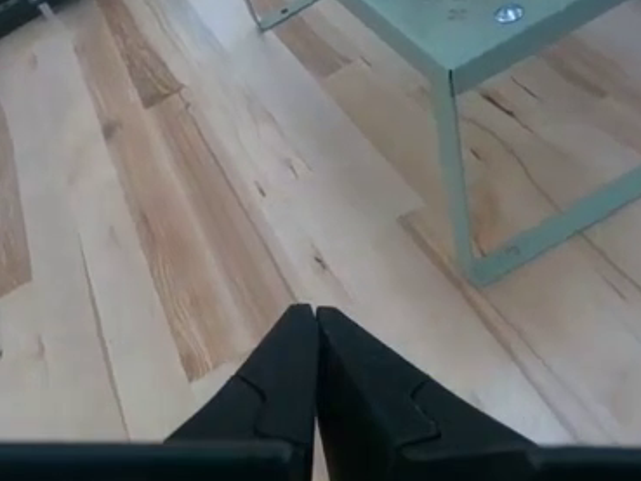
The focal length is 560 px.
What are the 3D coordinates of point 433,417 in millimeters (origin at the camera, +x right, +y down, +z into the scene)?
(12, 20, 65)

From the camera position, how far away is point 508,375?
279mm

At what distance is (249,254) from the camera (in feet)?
1.18

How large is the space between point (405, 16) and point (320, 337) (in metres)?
0.16

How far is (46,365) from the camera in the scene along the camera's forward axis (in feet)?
1.15

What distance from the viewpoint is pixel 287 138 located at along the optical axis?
0.41m

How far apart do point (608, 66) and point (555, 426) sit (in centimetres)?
23.2

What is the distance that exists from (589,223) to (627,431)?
0.11 m

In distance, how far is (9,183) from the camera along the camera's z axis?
0.47m

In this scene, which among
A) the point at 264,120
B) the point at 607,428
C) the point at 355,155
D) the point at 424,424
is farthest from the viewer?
the point at 264,120

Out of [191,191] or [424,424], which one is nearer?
[424,424]

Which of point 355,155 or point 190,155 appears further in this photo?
point 190,155

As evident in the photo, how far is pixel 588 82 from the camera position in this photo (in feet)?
1.21

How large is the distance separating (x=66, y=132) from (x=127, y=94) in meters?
0.07

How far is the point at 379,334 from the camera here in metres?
0.31

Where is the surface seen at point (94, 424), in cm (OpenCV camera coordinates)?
(-13.2, 10.7, 31.8)

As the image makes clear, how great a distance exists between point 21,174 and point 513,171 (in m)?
0.40

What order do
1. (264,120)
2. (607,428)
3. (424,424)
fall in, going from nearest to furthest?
(424,424) < (607,428) < (264,120)

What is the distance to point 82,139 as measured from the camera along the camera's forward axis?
1.565ft

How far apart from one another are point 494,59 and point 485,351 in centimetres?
15.0

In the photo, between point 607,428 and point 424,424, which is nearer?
point 424,424

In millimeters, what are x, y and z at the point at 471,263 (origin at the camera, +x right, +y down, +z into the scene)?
(77, 12, 302)

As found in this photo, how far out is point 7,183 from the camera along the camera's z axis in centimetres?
47.0
